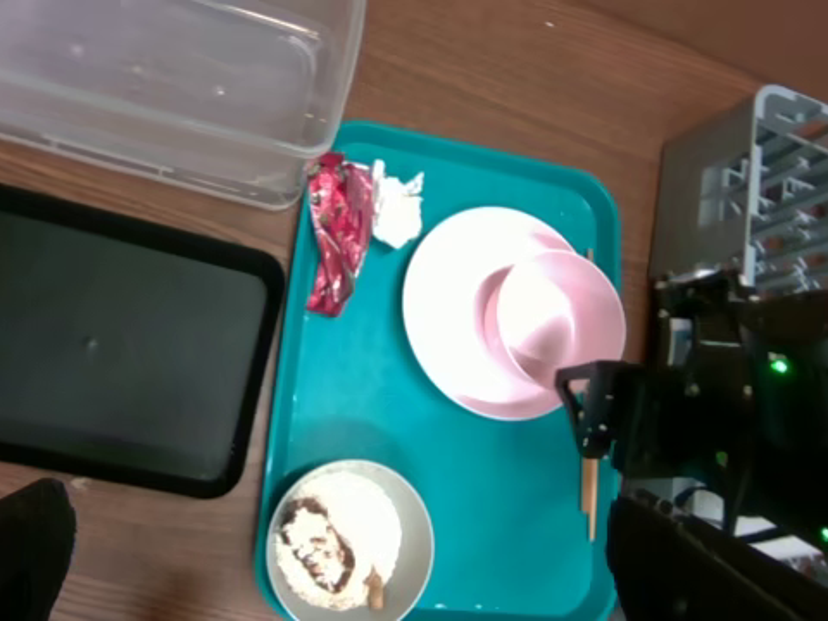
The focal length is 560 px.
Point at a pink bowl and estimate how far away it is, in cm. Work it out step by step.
Pixel: (554, 318)
Endpoints: (488, 347), (613, 289)
Size in pixels = √((613 − 488)² + (347 − 289)²) = 138 px
Actual size ≈ 11.9 cm
Depth = focal length × actual size ÷ size in pixels = 560 × 11.9 ÷ 138 = 48.3 cm
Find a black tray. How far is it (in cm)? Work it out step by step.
Pixel: (59, 338)
Endpoints: (25, 463), (83, 206)
Size in pixels = √((83 − 25)² + (463 − 206)²) = 263 px
Actual size ≈ 19.8 cm
Depth = focal length × actual size ÷ size in pixels = 560 × 19.8 ÷ 263 = 42.2 cm
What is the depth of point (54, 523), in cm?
9.0
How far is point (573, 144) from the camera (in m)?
0.56
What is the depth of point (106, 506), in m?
0.41
